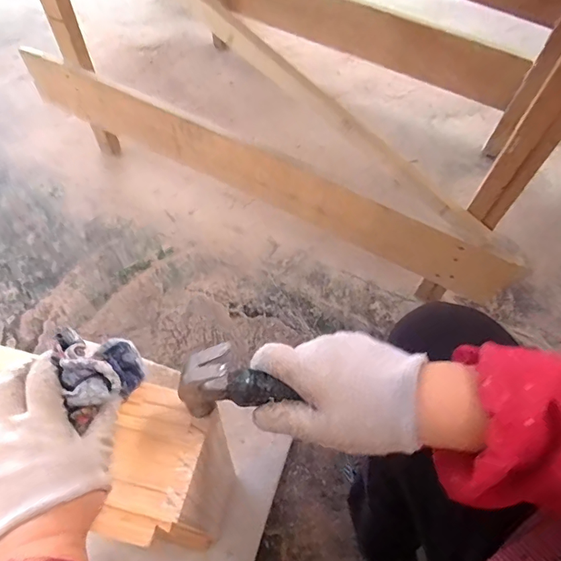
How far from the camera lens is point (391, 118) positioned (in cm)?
130.0

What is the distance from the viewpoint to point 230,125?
129.1cm

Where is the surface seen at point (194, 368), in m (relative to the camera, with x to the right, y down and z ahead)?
(-0.059, 0.061, 0.304)

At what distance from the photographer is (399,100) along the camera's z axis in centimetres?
141.2

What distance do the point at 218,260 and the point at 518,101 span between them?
856 millimetres

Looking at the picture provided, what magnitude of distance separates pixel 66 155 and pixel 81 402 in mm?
1080

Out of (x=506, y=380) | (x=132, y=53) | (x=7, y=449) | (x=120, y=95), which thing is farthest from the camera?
(x=132, y=53)

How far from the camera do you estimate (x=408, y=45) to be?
1.21 m

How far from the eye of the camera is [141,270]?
0.99 meters

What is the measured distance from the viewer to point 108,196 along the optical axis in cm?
110.5

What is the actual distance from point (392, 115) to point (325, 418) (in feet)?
3.95

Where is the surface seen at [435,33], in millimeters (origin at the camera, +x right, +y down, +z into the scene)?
(401, -640, 1134)

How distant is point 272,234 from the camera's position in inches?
41.51

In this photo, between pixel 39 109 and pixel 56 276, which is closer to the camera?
pixel 56 276

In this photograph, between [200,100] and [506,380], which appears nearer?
[506,380]

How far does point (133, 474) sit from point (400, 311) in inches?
29.04

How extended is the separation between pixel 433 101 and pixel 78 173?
42.43 inches

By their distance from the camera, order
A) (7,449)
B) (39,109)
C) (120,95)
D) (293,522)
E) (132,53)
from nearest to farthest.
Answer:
(7,449), (293,522), (120,95), (39,109), (132,53)

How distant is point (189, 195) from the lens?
1105mm

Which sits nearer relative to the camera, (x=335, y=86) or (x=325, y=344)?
(x=325, y=344)

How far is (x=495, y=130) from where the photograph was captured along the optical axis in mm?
1266

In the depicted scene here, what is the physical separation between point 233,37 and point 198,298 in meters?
0.52

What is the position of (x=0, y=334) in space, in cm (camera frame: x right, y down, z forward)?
(-57.7, 11.1, 90.0)
